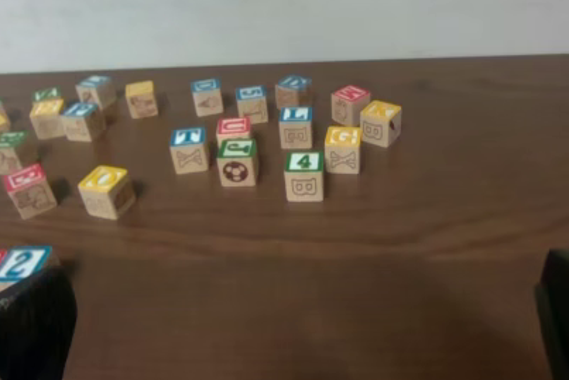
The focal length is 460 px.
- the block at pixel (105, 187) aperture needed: 3.8cm
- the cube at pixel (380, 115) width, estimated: 3.9cm
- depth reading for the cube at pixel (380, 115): 42.8cm
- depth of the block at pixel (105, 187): 36.0cm
